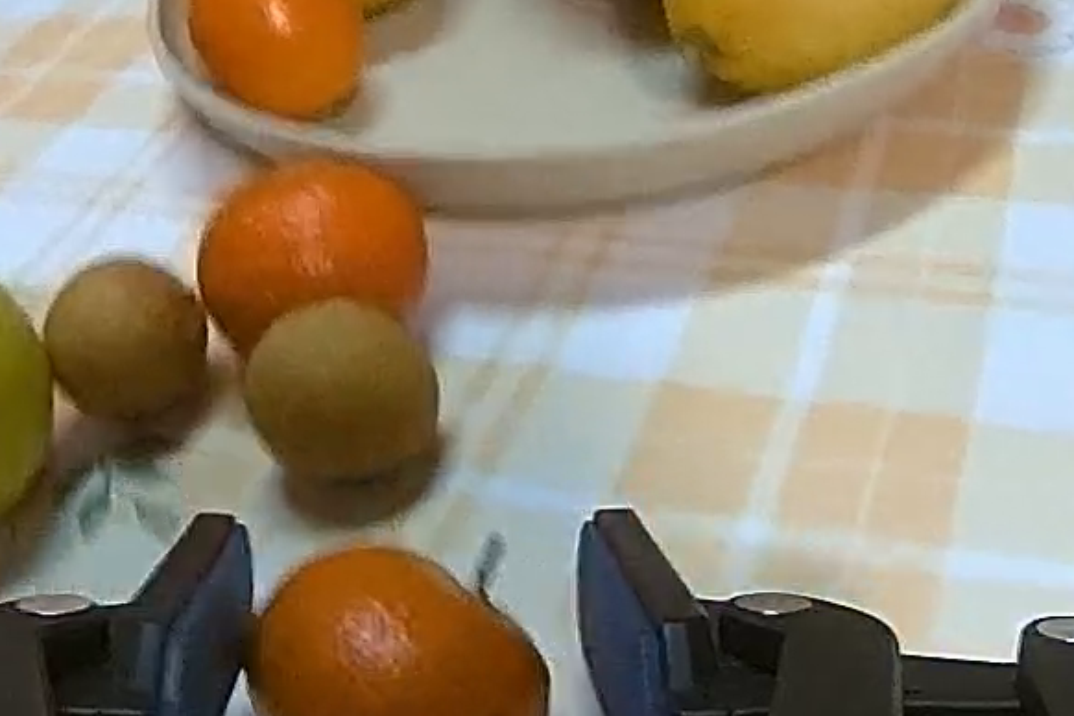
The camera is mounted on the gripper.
Suppose the planner flips the frame vertically. Which side, left or right, holds the kiwi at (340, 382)? left
With columns numbered from the right edge, is the column shift that would bring the kiwi to the centre positive or negative? negative
